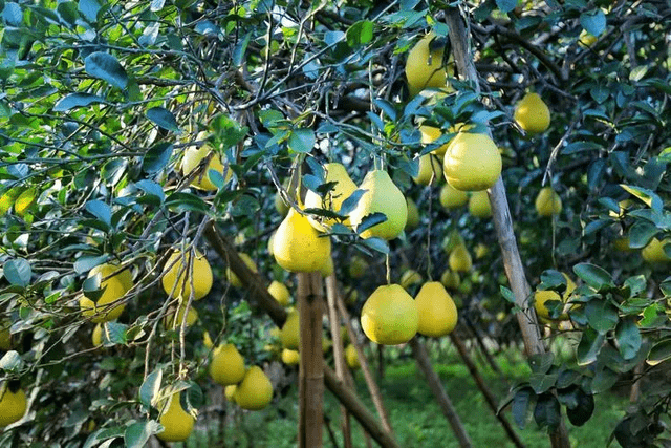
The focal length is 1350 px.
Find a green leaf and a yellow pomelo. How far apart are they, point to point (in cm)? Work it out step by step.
Green leaf: pixel (77, 102), depth: about 319.3 cm
Yellow pomelo: pixel (383, 205), depth: about 314.4 cm
Difference across the image: about 76.2 cm
Depth difference = 319.3 - 314.4 = 4.9 cm
Total distance = sqrt(difference across the image^2 + depth difference^2) = sqrt(76.2^2 + 4.9^2) = 76.4 cm
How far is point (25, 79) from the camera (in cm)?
356.6
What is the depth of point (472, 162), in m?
3.340
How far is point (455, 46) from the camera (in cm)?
363.6
